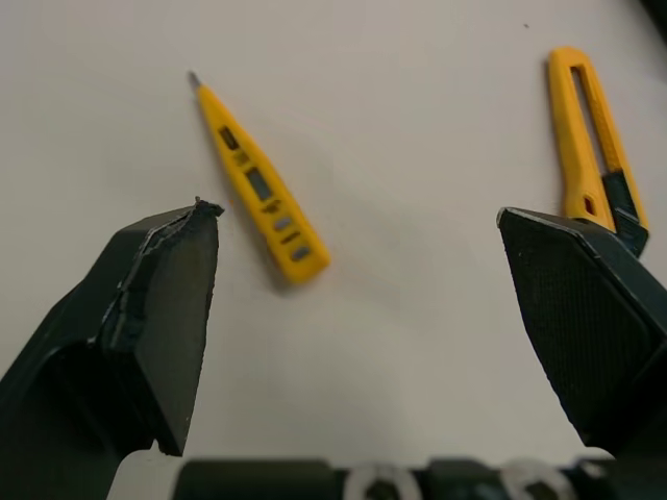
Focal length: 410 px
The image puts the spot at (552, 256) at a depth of 3.0 in.
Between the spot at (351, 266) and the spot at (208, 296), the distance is 2.7 in.
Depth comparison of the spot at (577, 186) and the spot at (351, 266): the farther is the spot at (577, 186).
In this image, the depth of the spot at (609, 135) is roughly 8.2 in.
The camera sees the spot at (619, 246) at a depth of 2.7 in.
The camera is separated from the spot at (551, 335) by 3.0 in.
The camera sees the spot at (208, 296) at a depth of 3.6 in.
